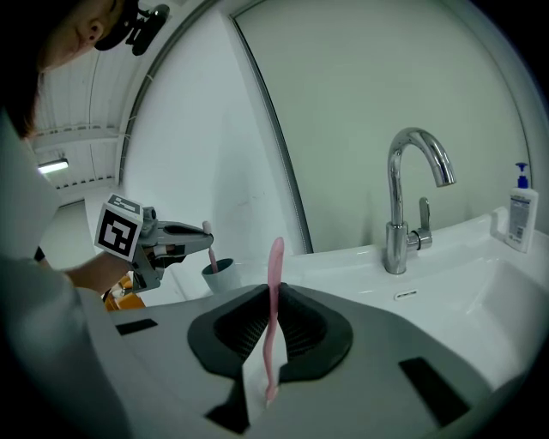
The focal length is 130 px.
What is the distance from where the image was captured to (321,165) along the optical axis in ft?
1.23

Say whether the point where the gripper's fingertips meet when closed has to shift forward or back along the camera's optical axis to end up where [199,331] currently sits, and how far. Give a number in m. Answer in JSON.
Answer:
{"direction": "back", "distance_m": 0.061}

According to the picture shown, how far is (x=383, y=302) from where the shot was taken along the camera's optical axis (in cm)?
17.5

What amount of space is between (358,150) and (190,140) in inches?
25.93

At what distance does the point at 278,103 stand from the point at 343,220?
0.47 metres

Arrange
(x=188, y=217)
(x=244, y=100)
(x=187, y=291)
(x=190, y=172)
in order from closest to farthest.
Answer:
(x=244, y=100) → (x=190, y=172) → (x=188, y=217) → (x=187, y=291)

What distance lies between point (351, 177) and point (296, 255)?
0.28 metres

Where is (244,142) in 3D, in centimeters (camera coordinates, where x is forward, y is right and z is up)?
(34.8, -9.0, 23.0)

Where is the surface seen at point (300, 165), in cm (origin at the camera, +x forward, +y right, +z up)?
(40.2, 8.4, 17.7)

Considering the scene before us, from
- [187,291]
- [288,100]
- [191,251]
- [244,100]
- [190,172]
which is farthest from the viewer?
[187,291]

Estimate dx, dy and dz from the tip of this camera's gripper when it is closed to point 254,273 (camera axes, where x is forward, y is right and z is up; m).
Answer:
(0.288, -0.059, -0.118)

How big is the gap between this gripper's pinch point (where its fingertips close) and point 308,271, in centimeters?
25.4

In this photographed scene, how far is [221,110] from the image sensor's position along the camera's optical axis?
35.6cm

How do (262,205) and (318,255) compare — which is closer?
(318,255)

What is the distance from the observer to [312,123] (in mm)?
352

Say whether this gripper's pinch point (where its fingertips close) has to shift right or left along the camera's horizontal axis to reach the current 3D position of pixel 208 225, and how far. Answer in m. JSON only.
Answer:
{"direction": "left", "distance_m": 0.119}

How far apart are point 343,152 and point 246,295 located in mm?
426

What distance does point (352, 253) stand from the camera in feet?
0.94

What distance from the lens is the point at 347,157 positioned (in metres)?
0.34

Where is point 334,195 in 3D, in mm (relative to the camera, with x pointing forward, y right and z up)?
(377, 186, 77)

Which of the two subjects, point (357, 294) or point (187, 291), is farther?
point (187, 291)

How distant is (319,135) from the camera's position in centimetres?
35.4

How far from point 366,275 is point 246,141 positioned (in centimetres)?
46.8

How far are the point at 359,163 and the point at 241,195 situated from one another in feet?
1.23

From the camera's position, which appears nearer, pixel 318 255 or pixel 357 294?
pixel 357 294

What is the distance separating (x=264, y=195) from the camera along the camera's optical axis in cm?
36.0

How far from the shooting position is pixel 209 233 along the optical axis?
0.23 metres
